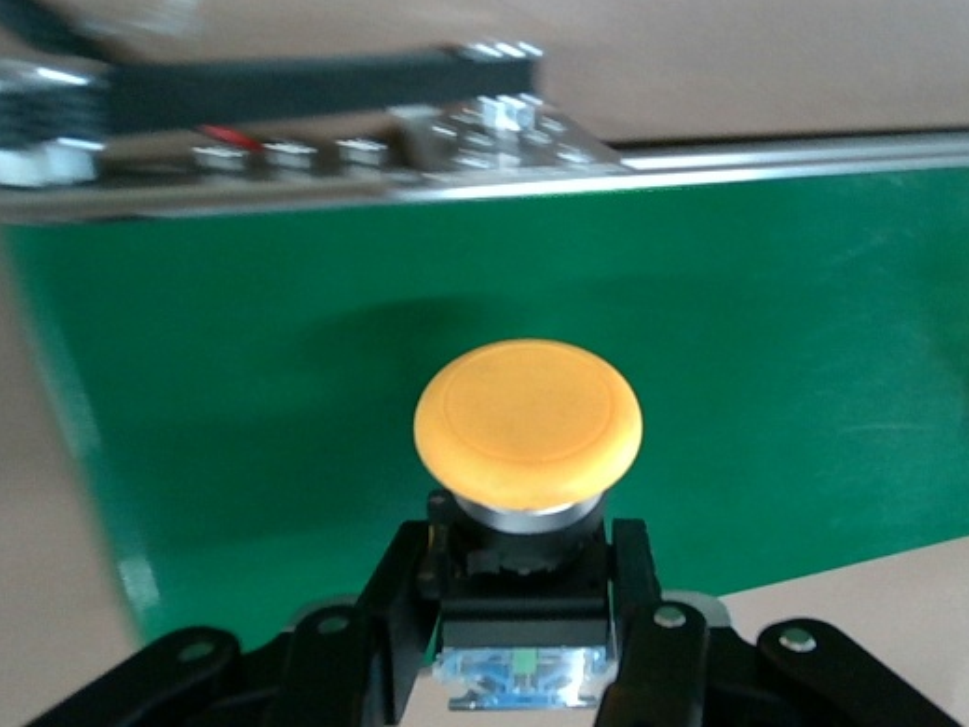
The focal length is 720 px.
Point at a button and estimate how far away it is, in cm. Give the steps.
Pixel: (526, 427)
Opposite edges: (458, 500), (599, 359)
Size in the image = sqrt((599 - 458)^2 + (500 - 359)^2) = 199 px
True size: about 3.7 cm
Depth = focal length * true size / size in the image = 720 * 3.7 / 199 = 13.4 cm
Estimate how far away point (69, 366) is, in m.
0.15
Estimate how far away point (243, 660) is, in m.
0.11
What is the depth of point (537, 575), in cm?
13.2
